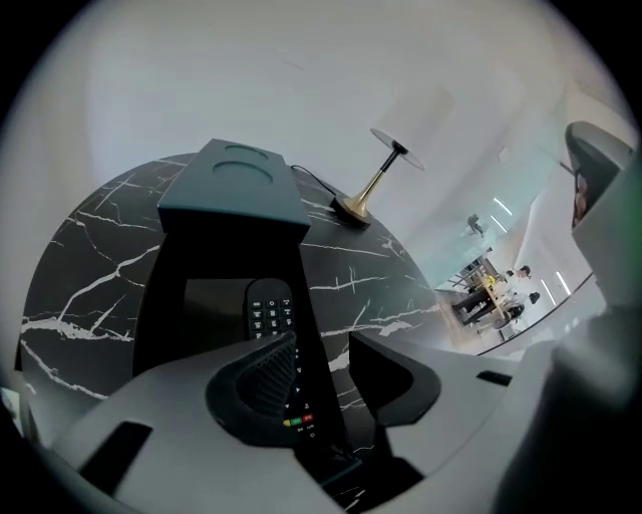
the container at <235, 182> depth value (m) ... 0.156
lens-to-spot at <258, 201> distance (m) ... 0.151
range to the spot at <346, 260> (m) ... 0.279
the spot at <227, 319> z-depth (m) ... 0.133
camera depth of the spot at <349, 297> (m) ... 0.222
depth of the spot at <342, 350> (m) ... 0.162
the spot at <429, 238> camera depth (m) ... 0.888
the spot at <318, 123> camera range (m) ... 0.377
